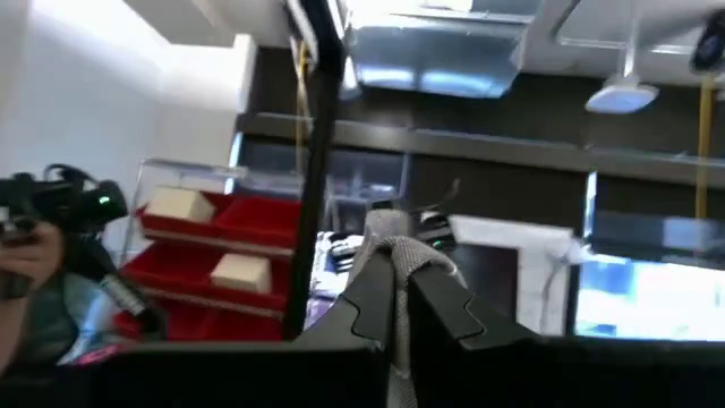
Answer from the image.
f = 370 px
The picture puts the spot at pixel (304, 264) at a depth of 70 centimeters.
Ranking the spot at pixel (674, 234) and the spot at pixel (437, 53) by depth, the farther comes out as the spot at pixel (674, 234).
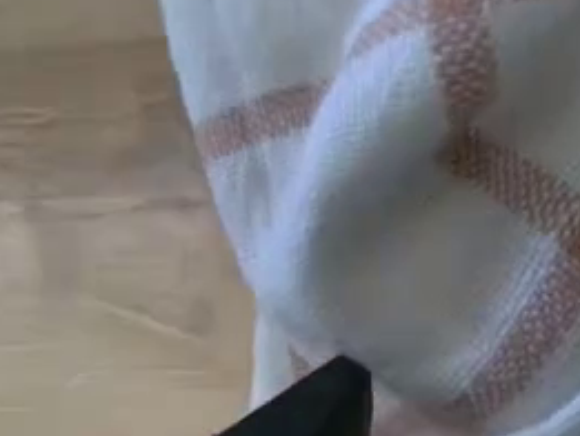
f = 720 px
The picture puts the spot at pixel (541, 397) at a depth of 10 centimeters.
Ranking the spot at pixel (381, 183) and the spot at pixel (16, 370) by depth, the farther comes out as the spot at pixel (16, 370).
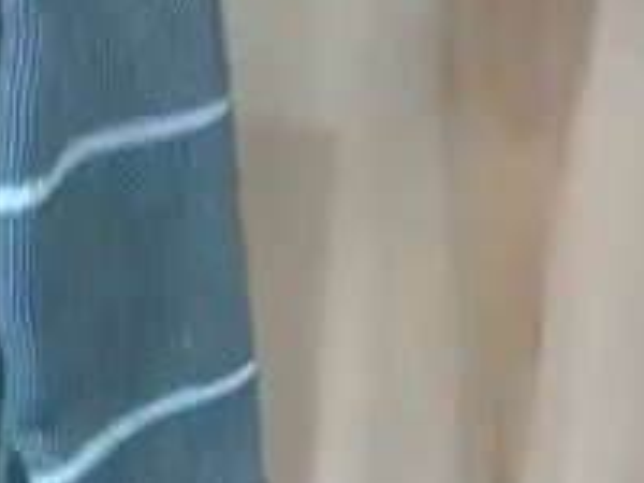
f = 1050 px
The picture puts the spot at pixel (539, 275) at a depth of 17 centimeters.
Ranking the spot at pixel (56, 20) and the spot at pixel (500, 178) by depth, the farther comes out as the spot at pixel (500, 178).
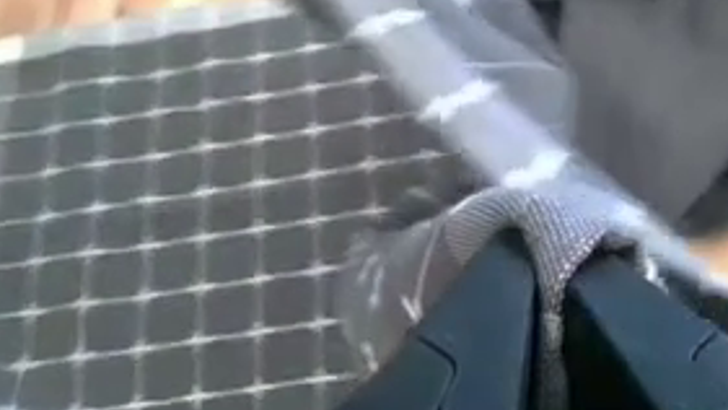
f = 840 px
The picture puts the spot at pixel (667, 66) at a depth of 48 centimeters.
